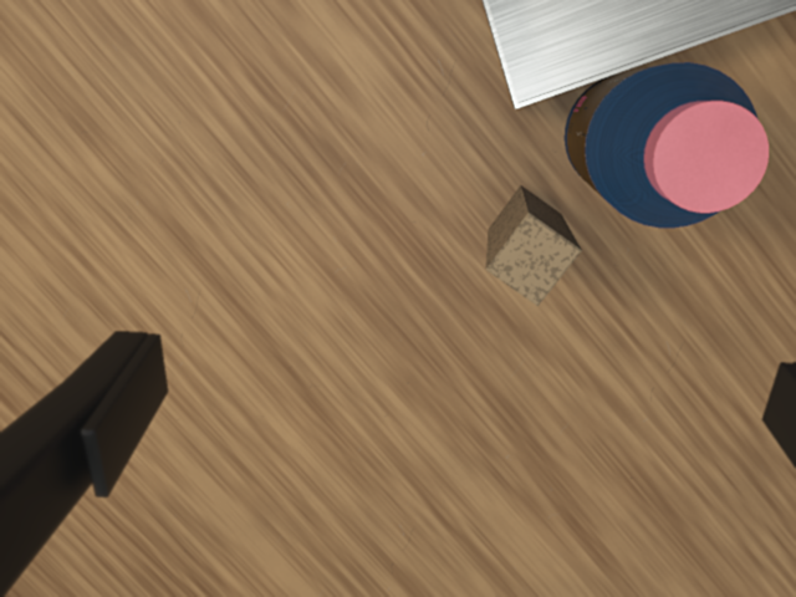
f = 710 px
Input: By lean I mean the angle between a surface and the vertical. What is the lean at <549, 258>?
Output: 90 degrees
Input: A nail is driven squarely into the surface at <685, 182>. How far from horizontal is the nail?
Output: 90 degrees
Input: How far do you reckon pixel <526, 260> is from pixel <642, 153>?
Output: 0.061m
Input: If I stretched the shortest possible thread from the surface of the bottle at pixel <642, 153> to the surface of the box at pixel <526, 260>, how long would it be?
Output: 0.018m
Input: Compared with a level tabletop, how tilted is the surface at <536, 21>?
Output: 0 degrees
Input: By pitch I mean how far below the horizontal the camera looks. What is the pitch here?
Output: 73 degrees
